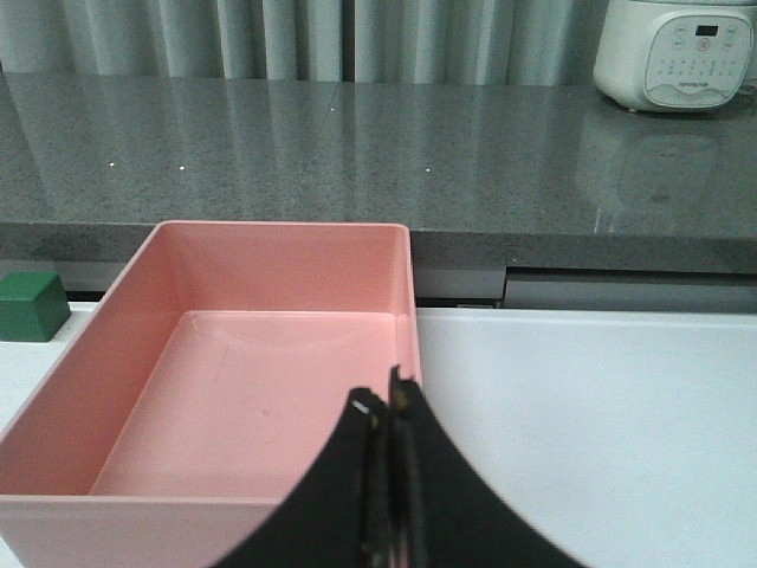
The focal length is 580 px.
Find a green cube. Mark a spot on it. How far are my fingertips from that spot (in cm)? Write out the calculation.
Where the fingertips would meet: at (389, 430), depth ≈ 11.7 cm
Green cube: at (36, 310), depth ≈ 54.6 cm
Forward = object depth − fingertip depth = 54.6 − 11.7 = 42.9 cm
Right of the fingertips ≈ -31.8 cm
Down from the fingertips ≈ 0.6 cm
Total distance = √(forward² + right² + down²) = √(42.9² + (-31.8)² + 0.6²) = 53.4 cm
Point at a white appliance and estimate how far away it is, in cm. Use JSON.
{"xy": [674, 56], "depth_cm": 87.6}
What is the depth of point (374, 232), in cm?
55.9
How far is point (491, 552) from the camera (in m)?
0.063
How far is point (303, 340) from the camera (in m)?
0.568
